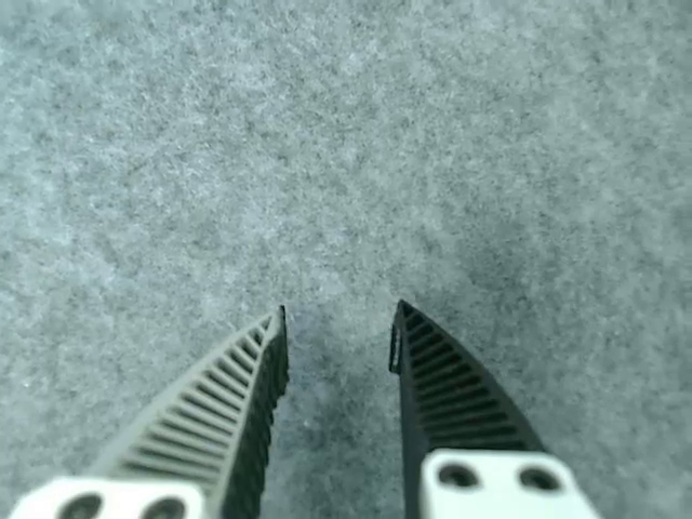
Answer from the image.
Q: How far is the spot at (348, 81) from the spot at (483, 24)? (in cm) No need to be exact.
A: 5 centimeters.
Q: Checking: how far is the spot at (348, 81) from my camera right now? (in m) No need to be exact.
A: 0.14 meters.
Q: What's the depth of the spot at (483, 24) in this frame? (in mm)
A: 148 millimeters.
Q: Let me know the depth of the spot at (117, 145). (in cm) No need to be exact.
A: 13 centimeters.
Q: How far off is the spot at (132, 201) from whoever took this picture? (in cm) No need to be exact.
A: 13 centimeters.
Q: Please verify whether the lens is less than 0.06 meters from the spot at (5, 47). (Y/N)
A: N.
